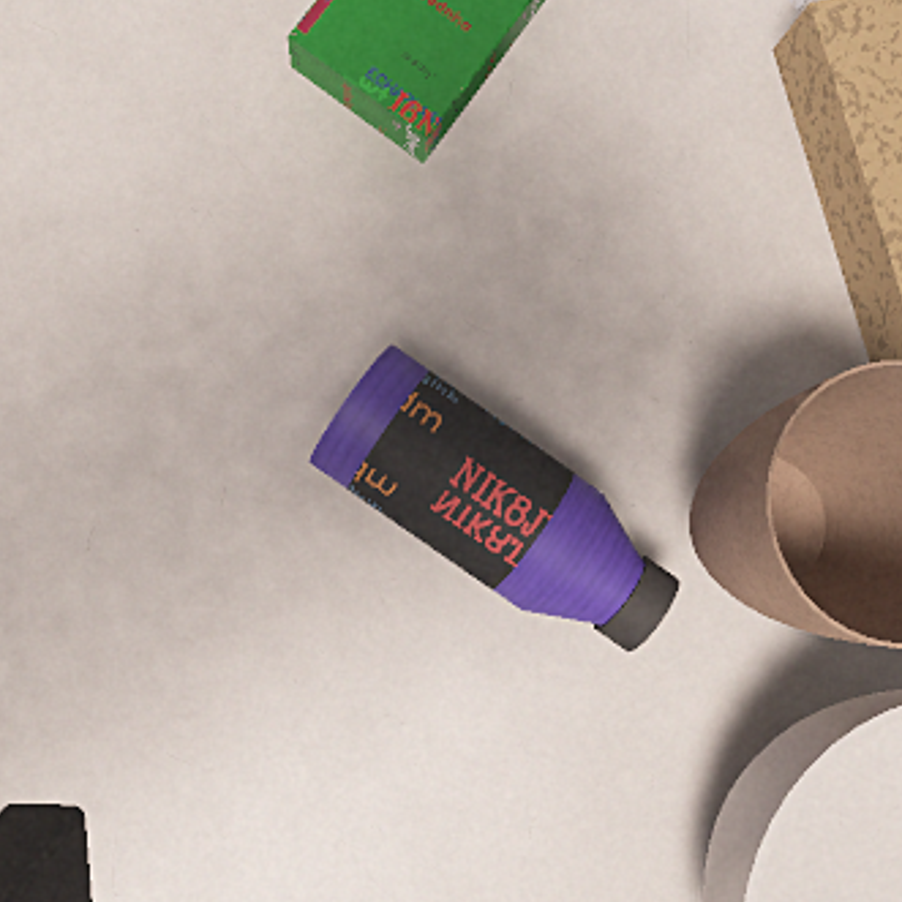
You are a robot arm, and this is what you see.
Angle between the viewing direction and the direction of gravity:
9°
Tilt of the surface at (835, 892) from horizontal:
0°
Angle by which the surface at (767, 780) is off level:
85°
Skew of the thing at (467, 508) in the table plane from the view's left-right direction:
35°
